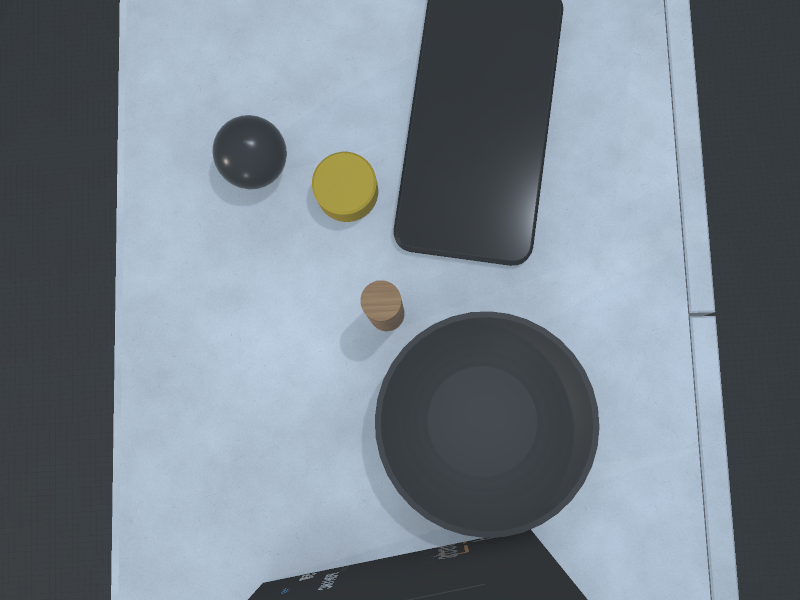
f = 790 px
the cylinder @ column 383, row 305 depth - 38.1 cm
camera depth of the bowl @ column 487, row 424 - 42.5 cm
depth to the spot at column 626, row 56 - 45.2 cm
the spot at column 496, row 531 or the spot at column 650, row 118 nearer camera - The spot at column 496, row 531
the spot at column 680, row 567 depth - 41.6 cm
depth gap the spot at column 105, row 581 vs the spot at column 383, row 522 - 126.3 cm
